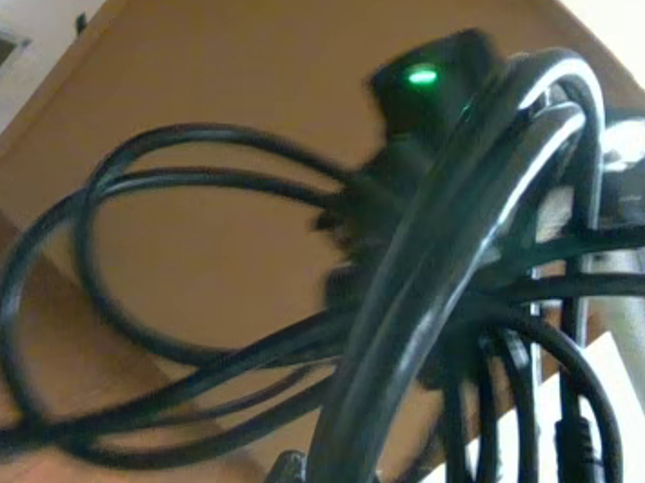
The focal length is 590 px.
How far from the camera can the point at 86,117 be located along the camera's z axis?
94.4 centimetres

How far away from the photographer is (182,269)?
945 millimetres

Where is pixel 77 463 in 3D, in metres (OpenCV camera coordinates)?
(-0.269, 0.245, 0.637)

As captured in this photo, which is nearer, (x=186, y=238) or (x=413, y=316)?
(x=413, y=316)

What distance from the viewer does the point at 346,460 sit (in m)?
0.071

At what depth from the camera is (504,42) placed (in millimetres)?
872

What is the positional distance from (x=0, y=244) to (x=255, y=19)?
50.7cm

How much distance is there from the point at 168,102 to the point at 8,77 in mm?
222

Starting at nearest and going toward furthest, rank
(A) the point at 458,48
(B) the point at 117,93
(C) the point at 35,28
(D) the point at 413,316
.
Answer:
1. (D) the point at 413,316
2. (A) the point at 458,48
3. (C) the point at 35,28
4. (B) the point at 117,93

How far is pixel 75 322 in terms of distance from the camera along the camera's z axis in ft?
2.829

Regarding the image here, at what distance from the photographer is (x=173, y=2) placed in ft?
3.028

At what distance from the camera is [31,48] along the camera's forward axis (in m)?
0.851

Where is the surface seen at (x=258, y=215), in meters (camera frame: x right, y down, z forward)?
(-0.098, -0.040, 0.929)

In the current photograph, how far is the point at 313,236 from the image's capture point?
36.34 inches

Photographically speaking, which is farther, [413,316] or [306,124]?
[306,124]

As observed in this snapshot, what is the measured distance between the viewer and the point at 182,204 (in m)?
0.939

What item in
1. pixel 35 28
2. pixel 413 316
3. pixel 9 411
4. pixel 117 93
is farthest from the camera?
pixel 117 93

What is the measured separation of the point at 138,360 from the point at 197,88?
1.410 feet

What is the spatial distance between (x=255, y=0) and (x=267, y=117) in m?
0.173

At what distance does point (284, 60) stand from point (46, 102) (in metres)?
0.384

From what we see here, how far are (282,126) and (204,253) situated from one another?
23.3 centimetres

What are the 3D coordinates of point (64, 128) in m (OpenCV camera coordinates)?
(-0.407, -0.178, 0.949)

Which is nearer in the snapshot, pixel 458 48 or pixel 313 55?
pixel 458 48
